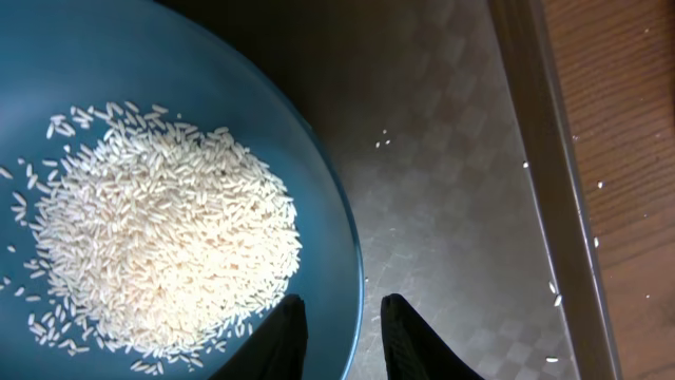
Straight-line distance, gripper fingertips to the bowl at (95,53)? Tell me briefly.

Approximately 13.4 cm.

